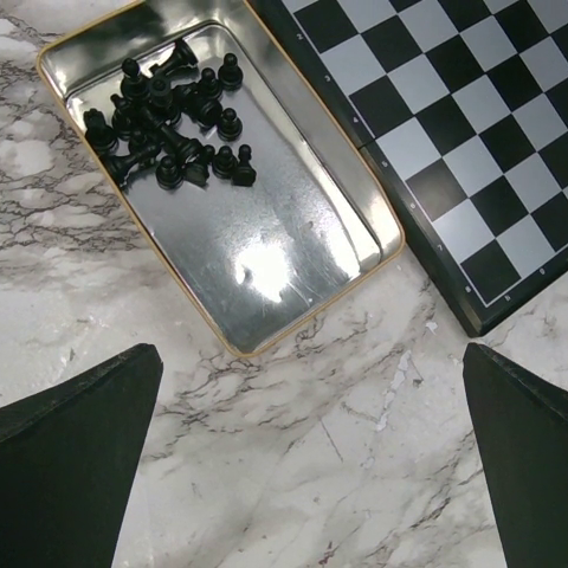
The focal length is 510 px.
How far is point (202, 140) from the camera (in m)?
0.31
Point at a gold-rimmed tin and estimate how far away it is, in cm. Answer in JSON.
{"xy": [308, 253], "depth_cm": 32.1}
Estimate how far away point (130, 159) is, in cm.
29.7
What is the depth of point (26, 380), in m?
0.28
